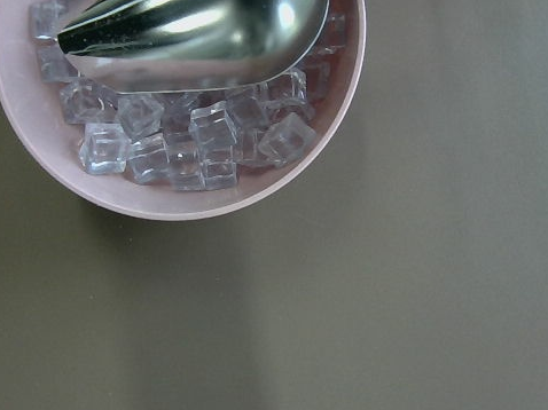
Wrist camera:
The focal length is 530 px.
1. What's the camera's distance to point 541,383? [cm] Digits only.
36.6
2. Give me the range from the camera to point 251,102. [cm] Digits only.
31.5
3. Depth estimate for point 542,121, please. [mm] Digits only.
363
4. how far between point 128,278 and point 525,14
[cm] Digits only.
33.6
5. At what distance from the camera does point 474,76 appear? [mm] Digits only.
366
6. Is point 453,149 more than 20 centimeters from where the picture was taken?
Yes.
